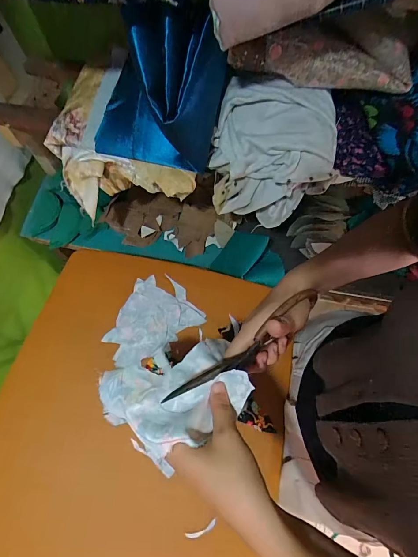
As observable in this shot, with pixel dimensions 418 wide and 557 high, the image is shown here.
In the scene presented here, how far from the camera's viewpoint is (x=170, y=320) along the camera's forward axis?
0.578m

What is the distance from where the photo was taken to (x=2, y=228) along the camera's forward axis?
77.4 centimetres

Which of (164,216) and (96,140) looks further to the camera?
(164,216)

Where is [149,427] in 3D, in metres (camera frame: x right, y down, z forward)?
(-0.052, 0.130, 0.272)

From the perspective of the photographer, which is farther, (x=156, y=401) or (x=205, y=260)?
(x=205, y=260)

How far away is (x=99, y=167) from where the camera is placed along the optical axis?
1.708 ft

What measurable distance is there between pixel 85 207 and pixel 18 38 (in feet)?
1.696

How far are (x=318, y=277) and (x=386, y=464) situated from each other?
18.7 centimetres

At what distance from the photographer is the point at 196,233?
0.752 meters

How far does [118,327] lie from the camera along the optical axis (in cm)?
57.7

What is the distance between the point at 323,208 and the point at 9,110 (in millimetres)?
671

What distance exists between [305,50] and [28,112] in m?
0.513

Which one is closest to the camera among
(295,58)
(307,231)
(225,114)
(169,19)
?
(169,19)

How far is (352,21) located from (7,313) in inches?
36.47

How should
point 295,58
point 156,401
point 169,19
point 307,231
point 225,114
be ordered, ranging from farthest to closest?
point 307,231
point 225,114
point 295,58
point 169,19
point 156,401

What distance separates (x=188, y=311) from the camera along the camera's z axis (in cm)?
58.5

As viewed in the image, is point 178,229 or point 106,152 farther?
point 178,229

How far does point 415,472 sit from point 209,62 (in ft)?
1.496

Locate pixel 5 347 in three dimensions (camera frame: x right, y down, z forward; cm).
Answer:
(-59.6, 20.3, 90.3)

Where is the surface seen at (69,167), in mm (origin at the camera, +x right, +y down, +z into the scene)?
(-236, -188, 526)

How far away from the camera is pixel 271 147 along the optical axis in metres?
0.442

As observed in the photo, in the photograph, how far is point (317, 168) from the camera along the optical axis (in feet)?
1.487

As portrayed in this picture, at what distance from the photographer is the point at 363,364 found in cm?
28.0
